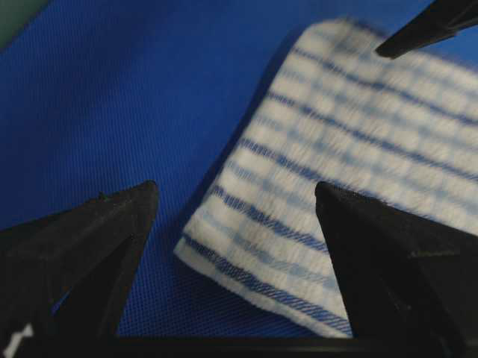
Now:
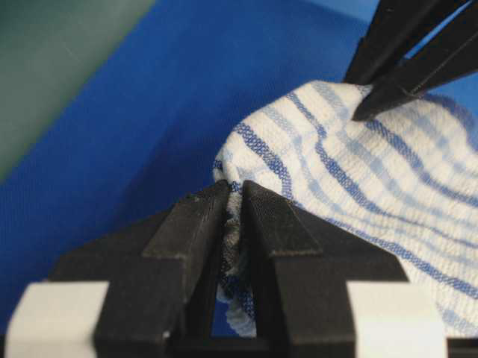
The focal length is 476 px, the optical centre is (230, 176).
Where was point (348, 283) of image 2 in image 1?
moved
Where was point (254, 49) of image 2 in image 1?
out of view
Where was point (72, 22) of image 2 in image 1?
out of view
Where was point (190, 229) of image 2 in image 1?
on the gripper
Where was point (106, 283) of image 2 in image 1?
moved
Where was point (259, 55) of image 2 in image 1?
out of view
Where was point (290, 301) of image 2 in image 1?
on the gripper
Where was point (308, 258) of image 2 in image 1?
on the gripper
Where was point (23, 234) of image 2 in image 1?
out of view
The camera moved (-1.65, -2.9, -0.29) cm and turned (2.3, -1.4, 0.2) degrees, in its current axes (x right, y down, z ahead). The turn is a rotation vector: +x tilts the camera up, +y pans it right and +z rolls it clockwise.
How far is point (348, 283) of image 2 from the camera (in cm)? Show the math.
In image 1: it moved, so can't triangulate
Depth by eye ≈ 8.9 cm
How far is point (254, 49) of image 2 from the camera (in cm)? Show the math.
In image 1: out of view, so can't triangulate
Depth by eye ≈ 24.8 cm
